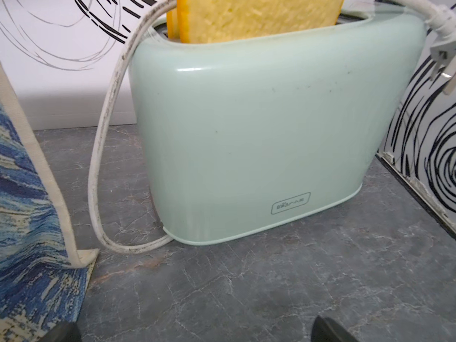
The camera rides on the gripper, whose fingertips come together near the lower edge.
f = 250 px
(1) Need to align with the mint toaster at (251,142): what's my horizontal and vertical correction?
(A) 0.04 m left; 0.04 m down (B) 0.04 m right; 0.04 m up (C) 0.04 m left; 0.04 m up (D) 0.04 m right; 0.04 m down
Solution: (B) 0.04 m right; 0.04 m up
(2) Would the mint toaster remain out ahead of the end effector after it moves 0.2 m forward?
(A) No (B) Yes
Solution: (A) No
